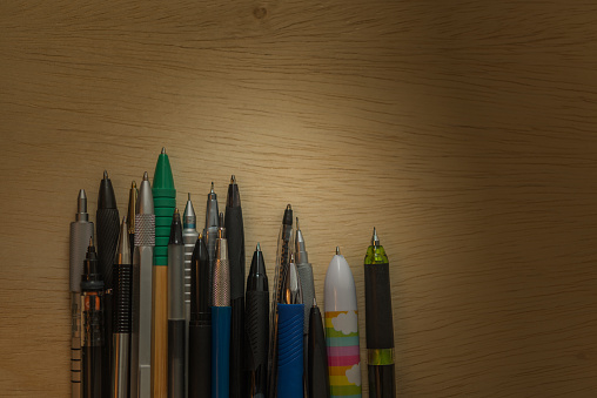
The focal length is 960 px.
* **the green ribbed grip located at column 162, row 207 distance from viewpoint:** 42.0cm
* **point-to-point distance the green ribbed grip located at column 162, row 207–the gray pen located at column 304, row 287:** 7.2cm
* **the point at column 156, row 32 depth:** 44.2cm
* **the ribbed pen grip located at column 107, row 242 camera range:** 41.6cm
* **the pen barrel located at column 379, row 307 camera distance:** 41.9cm
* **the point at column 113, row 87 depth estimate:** 43.6cm
